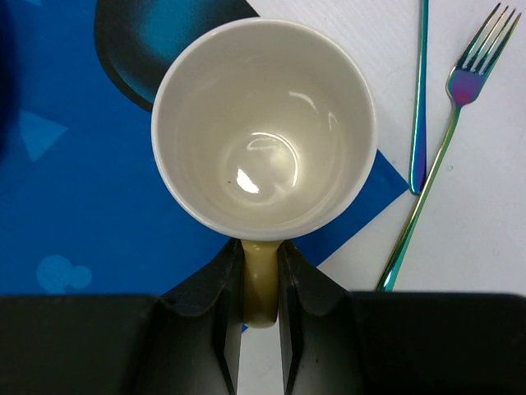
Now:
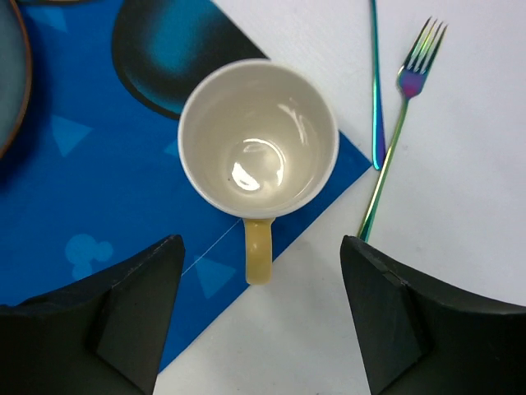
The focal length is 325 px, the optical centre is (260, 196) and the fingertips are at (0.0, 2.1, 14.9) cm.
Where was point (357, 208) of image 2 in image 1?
[387, 239]
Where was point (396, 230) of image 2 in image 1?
[434, 273]
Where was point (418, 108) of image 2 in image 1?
[471, 118]
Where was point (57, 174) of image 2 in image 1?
[27, 182]
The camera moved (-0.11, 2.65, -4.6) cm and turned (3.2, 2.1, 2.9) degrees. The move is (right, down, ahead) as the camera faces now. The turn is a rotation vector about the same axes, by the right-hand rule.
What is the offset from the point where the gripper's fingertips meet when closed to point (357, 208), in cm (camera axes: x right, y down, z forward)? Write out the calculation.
Match in image 1: (387, 239)
Lens distortion: small
With the camera's turn undone = (387, 239) rotated by (-3.2, -2.1, -2.9) degrees = (377, 251)
Disparity in y = 251 - 208 = 43 px
Pixels from centre = 251 - 196 = 55 px
Depth = (focal length · move down - pixels from centre · move ahead) / disparity = (325 · 2.65 - 55 · (-4.6)) / 43 = (861.25 - (-253)) / 43 = 1114.25 / 43 = 25.9 cm
Right of the camera = (x - centre x) · depth / focal length = (357 - 260) · 25.9 / 325 = 7.7 cm
Down from the camera = (y - centre y) · depth / focal length = (208 - 196) · 25.9 / 325 = 1.0 cm
Offset = (right, down, depth) - fingertips = (7.7, 1.0, 25.9) - (0.0, 2.1, 14.9) = (7.7, -1.1, 11.0) cm
Between the fingers? no
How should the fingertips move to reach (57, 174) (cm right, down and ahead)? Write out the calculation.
Match in image 1: (27, 182)
Lens distortion: small
With the camera's turn undone = (27, 182) rotated by (-3.2, -2.1, -2.9) degrees = (8, 212)
Disparity in x = 8 - 57 = -49 px
Pixels from centre = 8 - 260 = -252 px
Depth = (focal length · move right - pixels from centre · move ahead) / disparity = (325 · (-0.11) - (-252) · (-4.6)) / (-49) = (-35.75 - 1159.2) / (-49) = -1194.95 / (-49) = 24.4 cm
Right of the camera = (x - centre x) · depth / focal length = (57 - 260) · 24.4 / 325 = -15.2 cm
Down from the camera = (y - centre y) · depth / focal length = (174 - 196) · 24.4 / 325 = -1.7 cm
Offset = (right, down, depth) - fingertips = (-15.2, -1.7, 24.4) - (0.0, 2.1, 14.9) = (-15.2, -3.8, 9.5) cm
Between the fingers? no
